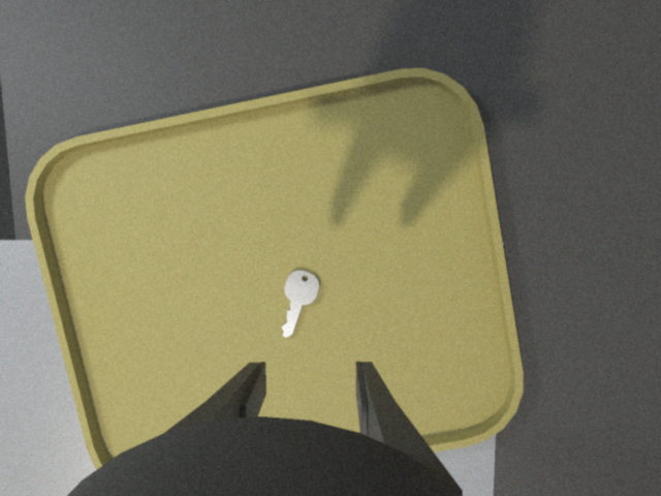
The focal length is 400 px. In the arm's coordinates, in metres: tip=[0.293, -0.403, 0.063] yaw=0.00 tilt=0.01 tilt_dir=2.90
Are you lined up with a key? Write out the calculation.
Key: at (298, 296)
Where the gripper would land: (322, 312)
Error right in the image: about -0.014 m
Error up in the image: about 0.012 m
Image right, in the arm's axes = (cos(yaw), sin(yaw)) = (cos(0.00), sin(0.00)) = (1.000, 0.000)
Image up, in the arm's axes = (-sin(yaw), cos(yaw)) = (0.000, 1.000)
Move = error right * image right + error up * image up = -0.014 * (1.000, 0.000) + 0.012 * (0.000, 1.000) = (-0.014, 0.012) m
Goal = tip + move = (0.293, -0.403) + (-0.014, 0.012) = (0.279, -0.391) m
Length of the move = sqrt((-0.014)^2 + 0.012^2) = 0.018 m
Lined up (within 0.02 m)? 0.018 < 0.02, so yes
